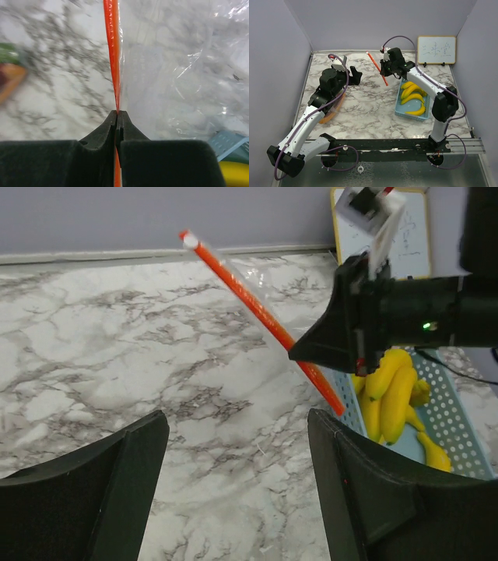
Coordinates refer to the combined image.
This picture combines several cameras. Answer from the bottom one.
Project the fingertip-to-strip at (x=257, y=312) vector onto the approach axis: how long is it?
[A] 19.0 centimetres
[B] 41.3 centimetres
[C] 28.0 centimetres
[A]
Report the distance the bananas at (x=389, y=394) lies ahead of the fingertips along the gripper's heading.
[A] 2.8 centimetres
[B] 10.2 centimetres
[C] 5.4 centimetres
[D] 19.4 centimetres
[D]
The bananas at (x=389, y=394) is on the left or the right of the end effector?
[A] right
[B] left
[A]
